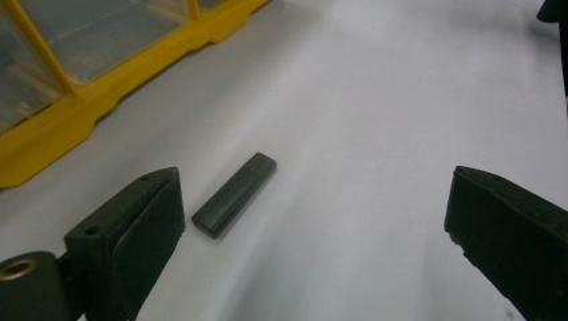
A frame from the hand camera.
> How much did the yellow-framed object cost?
Can't tell from the photo.
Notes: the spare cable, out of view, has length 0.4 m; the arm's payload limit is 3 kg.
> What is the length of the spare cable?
The spare cable is 0.4 m long.
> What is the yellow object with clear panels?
It looks like part of a case or organizer with a yellow frame and see-through panels.
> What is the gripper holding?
Nothing.
> Can u tell how long the stick near (235, 194) is
Looks like 6.2 cm.
